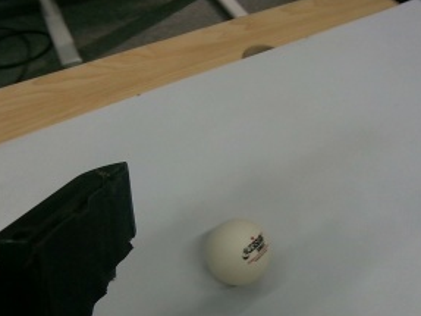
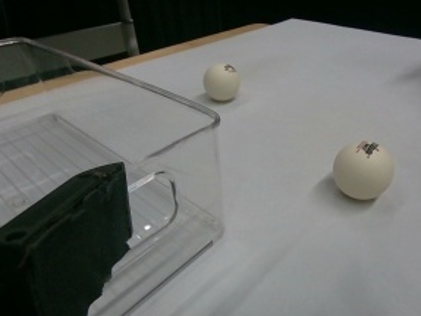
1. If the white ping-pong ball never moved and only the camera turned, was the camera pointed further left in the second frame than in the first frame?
yes
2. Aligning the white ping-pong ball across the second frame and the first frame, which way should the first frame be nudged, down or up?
up
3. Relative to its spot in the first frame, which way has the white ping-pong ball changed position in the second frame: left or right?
right
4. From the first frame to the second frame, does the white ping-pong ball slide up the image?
yes
